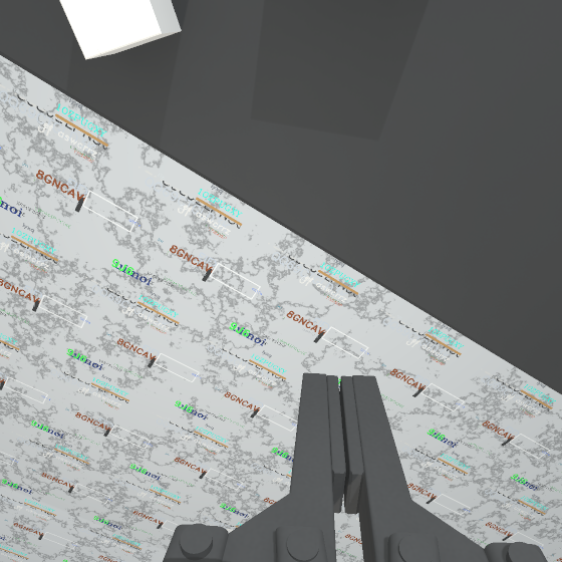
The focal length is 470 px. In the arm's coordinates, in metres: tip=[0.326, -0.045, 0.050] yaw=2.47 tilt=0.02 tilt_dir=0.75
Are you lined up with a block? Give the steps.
Block: pixel (118, 23)
Spot straight below the gripper: (326, 238)
Error right in the picture ≈ -0.061 m
Error up in the picture ≈ 0.072 m
Picture right, in the arm's axes = (cos(yaw), sin(yaw)) = (cos(2.47), sin(2.47)) = (-0.783, 0.622)
Picture up, in the arm's axes = (-sin(yaw), cos(yaw)) = (-0.622, -0.783)
Move = error right × picture right + error up × picture up = -0.061 × (-0.783, 0.622) + 0.072 × (-0.622, -0.783) = (0.003, -0.094) m
Goal = tip + move = (0.326, -0.045) + (0.003, -0.094) = (0.329, -0.139) m
Distance to move = √(0.003² + (-0.094)²) = 0.094 m
Lined up (within 0.02 m)? 0.094 ≥ 0.02, so no
